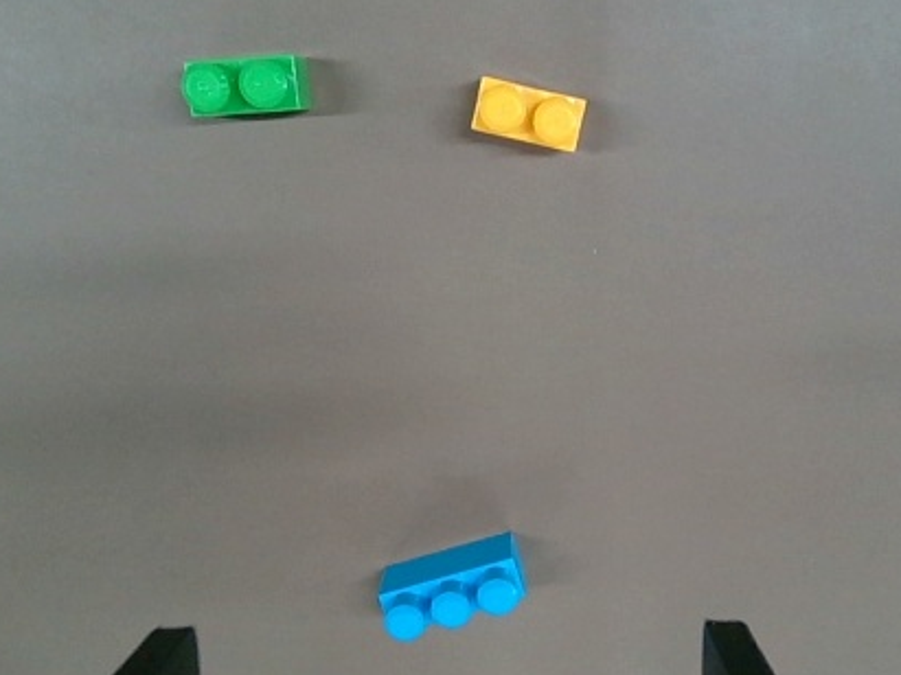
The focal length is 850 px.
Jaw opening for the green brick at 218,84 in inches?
about 1.2 inches
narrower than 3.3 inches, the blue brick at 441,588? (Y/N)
Y
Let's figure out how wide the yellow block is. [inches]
about 1.2 inches
